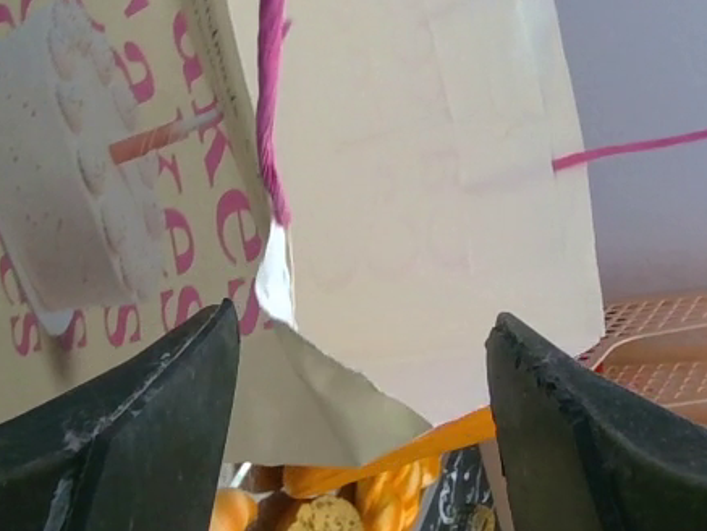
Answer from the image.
The bag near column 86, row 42 lies at roughly 23.1 centimeters from the camera.
With respect to the gripper tips, the lateral displacement of the bag is 9.2 centimeters left.
